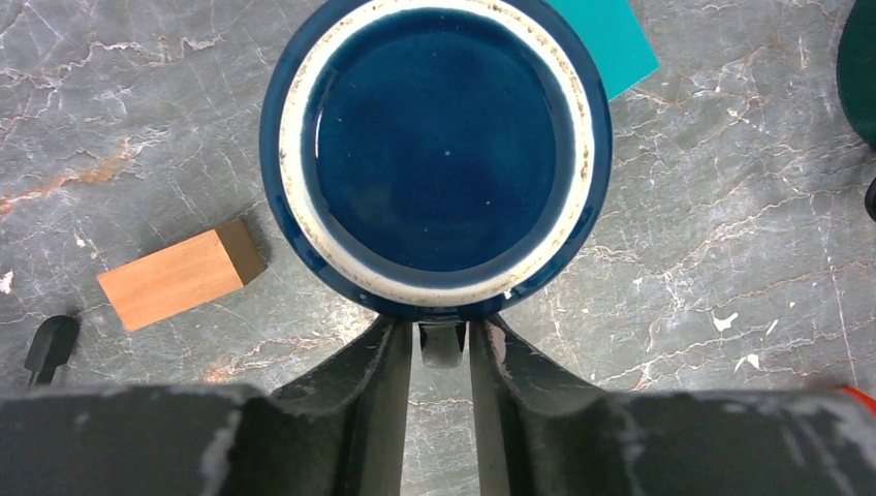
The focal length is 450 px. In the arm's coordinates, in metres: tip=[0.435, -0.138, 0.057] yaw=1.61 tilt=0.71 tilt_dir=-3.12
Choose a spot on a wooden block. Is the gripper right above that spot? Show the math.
Wooden block: pixel (181, 275)
Going straight down, the gripper lands at: (439, 304)
Gap right in the image ~ -0.096 m
Gap up in the image ~ 0.007 m
Image right, in the arm's axes = (cos(yaw), sin(yaw)) = (cos(1.61), sin(1.61)) = (-0.039, 0.999)
Image up, in the arm's axes = (-sin(yaw), cos(yaw)) = (-0.999, -0.039)
Move = gap right * image right + gap up * image up = -0.096 * (-0.039, 0.999) + 0.007 * (-0.999, -0.039) = (-0.003, -0.096) m
Goal = tip + move = (0.435, -0.138) + (-0.003, -0.096) = (0.432, -0.234) m
Length of the move = sqrt((-0.003)**2 + (-0.096)**2) = 0.096 m
Lined up (within 0.02 m)? 0.096 >= 0.02, so no
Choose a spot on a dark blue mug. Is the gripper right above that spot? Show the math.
Dark blue mug: pixel (438, 145)
Going straight down, the gripper lands at: (439, 304)
Gap right in the image ~ 0.000 m
Gap up in the image ~ 0.050 m
Image right, in the arm's axes = (cos(yaw), sin(yaw)) = (cos(1.61), sin(1.61)) = (-0.039, 0.999)
Image up, in the arm's axes = (-sin(yaw), cos(yaw)) = (-0.999, -0.039)
Move = gap right * image right + gap up * image up = 0.000 * (-0.039, 0.999) + 0.050 * (-0.999, -0.039) = (-0.050, -0.002) m
Goal = tip + move = (0.435, -0.138) + (-0.050, -0.002) = (0.385, -0.140) m
Length of the move = sqrt((-0.050)**2 + (-0.002)**2) = 0.050 m
Lined up (within 0.02 m)? 0.050 >= 0.02, so no
